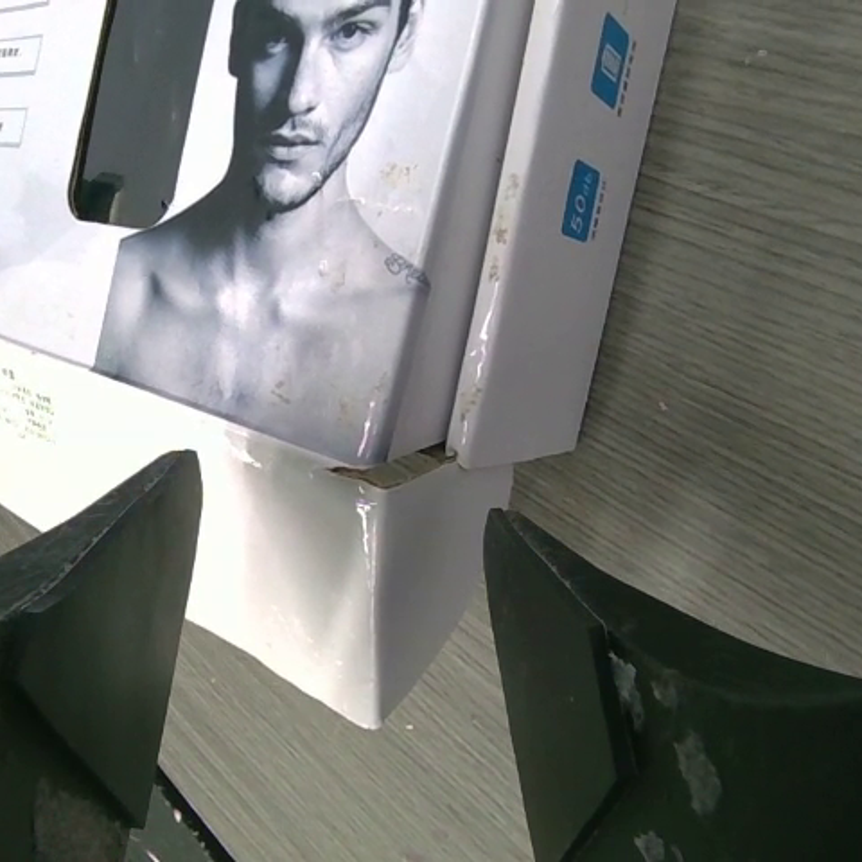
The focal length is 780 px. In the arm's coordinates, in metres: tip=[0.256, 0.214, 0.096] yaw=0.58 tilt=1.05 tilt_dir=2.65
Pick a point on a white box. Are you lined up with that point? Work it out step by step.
White box: pixel (281, 324)
Going straight down, the gripper lands at: (329, 521)
Error right in the picture ~ -0.013 m
Error up in the picture ~ 0.038 m
Picture right, in the arm's axes = (cos(yaw), sin(yaw)) = (cos(0.58), sin(0.58)) = (0.836, 0.548)
Picture up, in the arm's axes = (-sin(yaw), cos(yaw)) = (-0.548, 0.836)
Move = error right * picture right + error up * picture up = -0.013 * (0.836, 0.548) + 0.038 * (-0.548, 0.836) = (-0.032, 0.025) m
Goal = tip + move = (0.256, 0.214) + (-0.032, 0.025) = (0.224, 0.239) m
Distance to move = sqrt((-0.032)**2 + 0.025**2) = 0.041 m
Lined up (within 0.02 m)? 0.041 >= 0.02, so no
